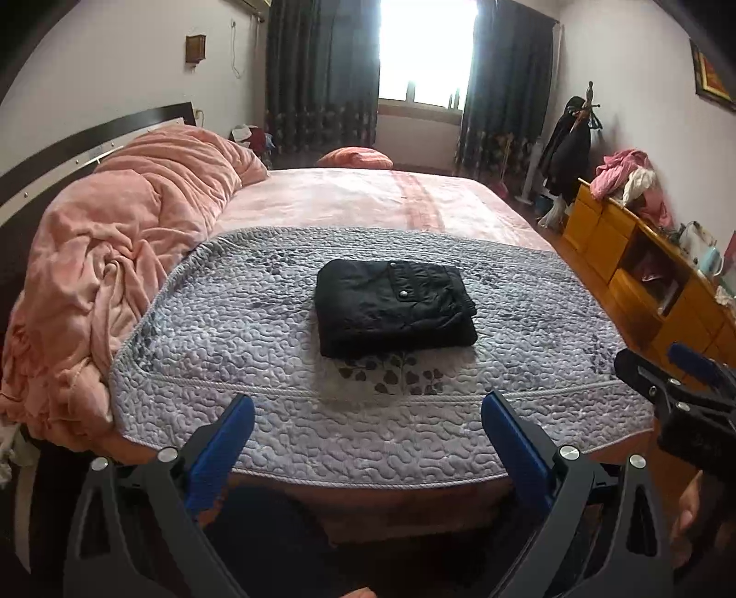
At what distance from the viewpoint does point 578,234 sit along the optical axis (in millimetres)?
2076

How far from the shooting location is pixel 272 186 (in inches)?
51.51

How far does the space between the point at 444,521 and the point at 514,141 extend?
4070mm

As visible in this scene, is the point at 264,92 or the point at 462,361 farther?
the point at 264,92

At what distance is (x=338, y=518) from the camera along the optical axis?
393mm

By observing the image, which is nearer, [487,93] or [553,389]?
[553,389]

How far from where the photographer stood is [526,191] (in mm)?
3238

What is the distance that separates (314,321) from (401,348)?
0.655 ft

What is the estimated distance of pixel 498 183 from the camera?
127.42 inches

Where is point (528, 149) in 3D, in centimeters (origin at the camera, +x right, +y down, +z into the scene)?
(222.4, -224.6, 291.9)

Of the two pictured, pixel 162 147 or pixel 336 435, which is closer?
pixel 336 435

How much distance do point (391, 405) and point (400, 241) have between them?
58.6cm

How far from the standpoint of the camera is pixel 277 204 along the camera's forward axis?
1.11 m

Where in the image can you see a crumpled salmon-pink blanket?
(115,258)

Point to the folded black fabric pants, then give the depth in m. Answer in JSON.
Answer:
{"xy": [393, 306], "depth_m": 0.534}

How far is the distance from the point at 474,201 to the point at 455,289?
1007 mm

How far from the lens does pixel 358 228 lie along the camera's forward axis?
947mm

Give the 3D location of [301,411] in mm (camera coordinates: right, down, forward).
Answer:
(-111, 168, 456)

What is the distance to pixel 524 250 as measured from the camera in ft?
3.14

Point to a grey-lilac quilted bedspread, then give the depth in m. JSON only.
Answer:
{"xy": [258, 341], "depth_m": 0.550}
